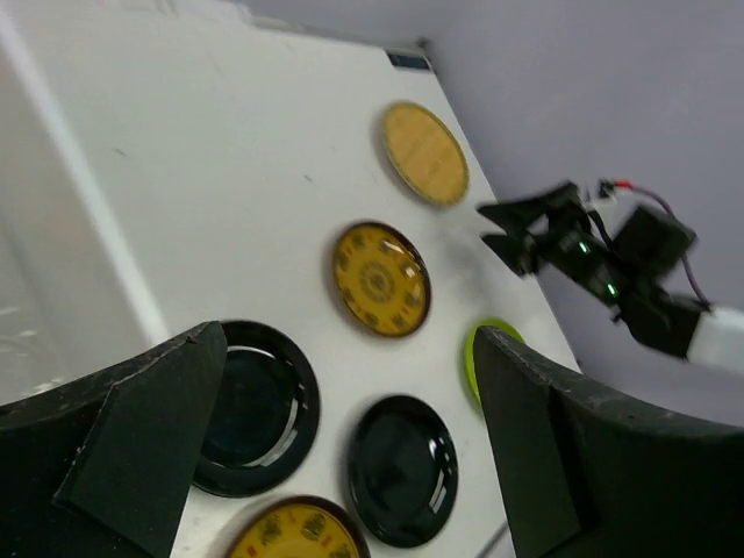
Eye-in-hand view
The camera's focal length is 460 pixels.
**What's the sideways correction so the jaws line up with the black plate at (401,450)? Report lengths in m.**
right: 0.05

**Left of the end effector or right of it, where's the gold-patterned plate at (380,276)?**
right

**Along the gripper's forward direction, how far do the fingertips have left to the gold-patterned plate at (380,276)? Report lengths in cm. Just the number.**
28

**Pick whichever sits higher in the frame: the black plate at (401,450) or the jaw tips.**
The jaw tips

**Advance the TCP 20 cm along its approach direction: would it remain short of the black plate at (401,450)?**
No

